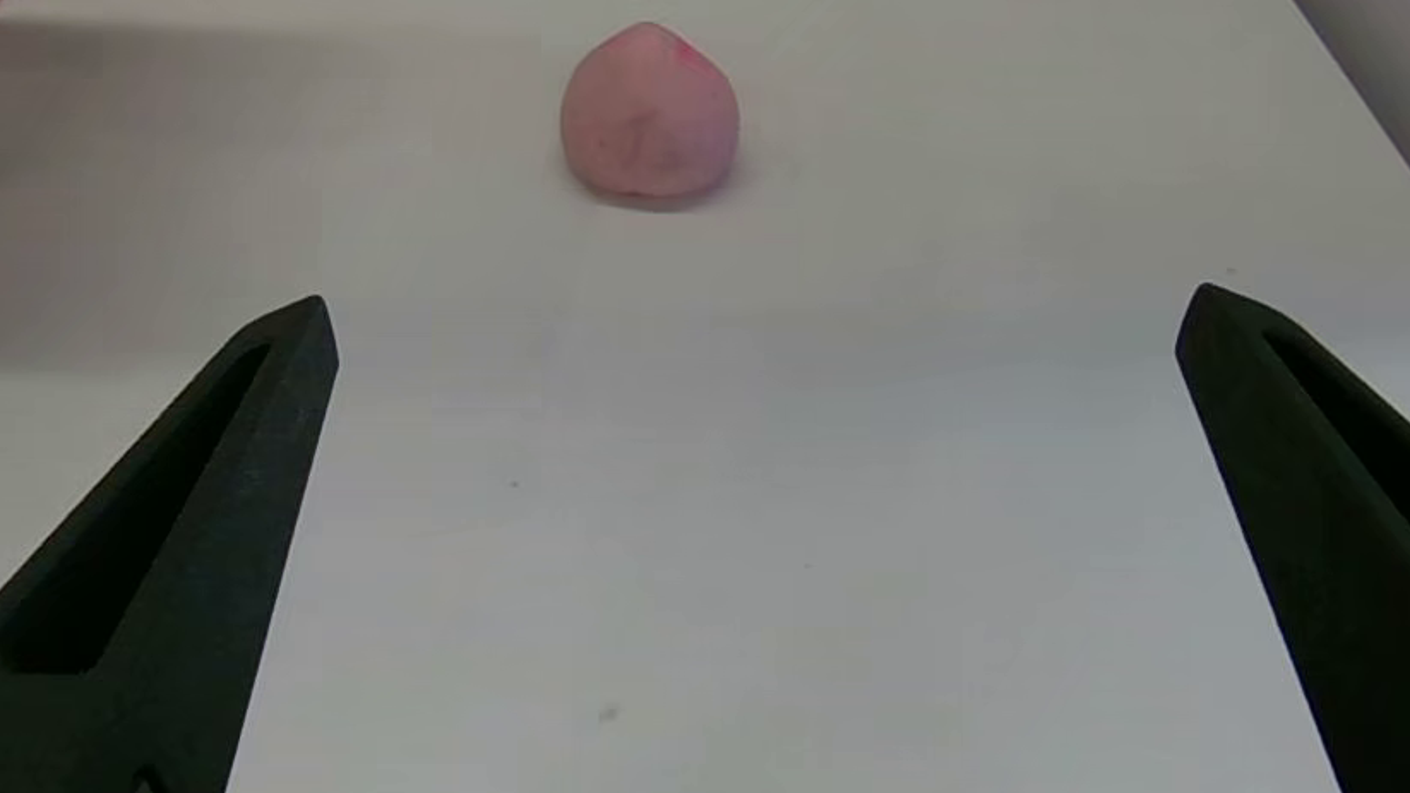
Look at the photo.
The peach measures 6 centimeters across.
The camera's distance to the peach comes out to 37 centimeters.
